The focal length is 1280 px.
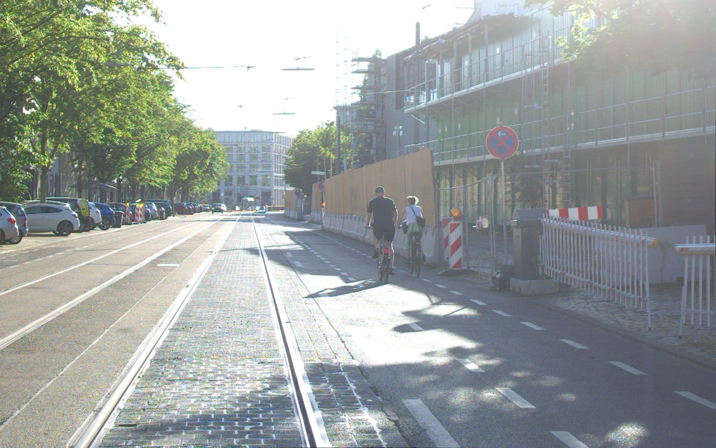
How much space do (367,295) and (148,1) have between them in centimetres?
2349

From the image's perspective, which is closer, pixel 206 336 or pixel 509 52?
pixel 206 336

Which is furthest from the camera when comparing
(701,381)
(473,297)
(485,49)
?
(485,49)

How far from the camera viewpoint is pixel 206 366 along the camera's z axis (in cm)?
1188

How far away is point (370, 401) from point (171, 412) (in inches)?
62.7

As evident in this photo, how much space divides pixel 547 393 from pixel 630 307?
8485 millimetres

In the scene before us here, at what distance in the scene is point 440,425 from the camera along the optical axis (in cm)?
906

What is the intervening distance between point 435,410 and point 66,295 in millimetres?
11960

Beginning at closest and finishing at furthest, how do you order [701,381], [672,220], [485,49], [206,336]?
[701,381], [206,336], [672,220], [485,49]

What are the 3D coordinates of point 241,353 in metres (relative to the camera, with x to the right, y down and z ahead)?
(-1.16, 1.35, 12.95)

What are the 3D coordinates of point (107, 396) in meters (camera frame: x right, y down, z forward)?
(-1.94, 1.37, 9.98)

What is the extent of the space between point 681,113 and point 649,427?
28.4 meters

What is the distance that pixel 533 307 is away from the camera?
64.2 feet

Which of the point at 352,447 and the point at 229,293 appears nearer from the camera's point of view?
the point at 352,447

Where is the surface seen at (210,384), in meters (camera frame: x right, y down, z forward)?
(-1.23, 1.38, 10.78)

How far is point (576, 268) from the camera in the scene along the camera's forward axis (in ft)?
63.7

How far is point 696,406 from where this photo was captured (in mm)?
10044

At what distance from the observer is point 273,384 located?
428 inches

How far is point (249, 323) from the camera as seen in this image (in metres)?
16.2

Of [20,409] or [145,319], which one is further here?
[145,319]

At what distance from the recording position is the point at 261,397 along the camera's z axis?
10082mm

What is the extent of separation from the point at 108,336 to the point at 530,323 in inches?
217

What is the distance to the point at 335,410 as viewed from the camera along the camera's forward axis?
954cm
